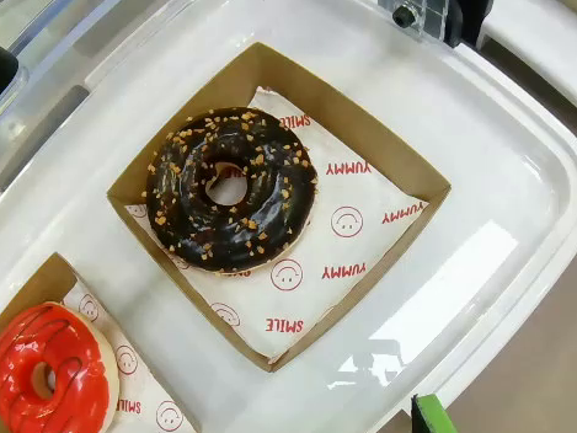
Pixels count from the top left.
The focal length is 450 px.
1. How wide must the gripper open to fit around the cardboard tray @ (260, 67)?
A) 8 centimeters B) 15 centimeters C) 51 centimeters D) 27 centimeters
B
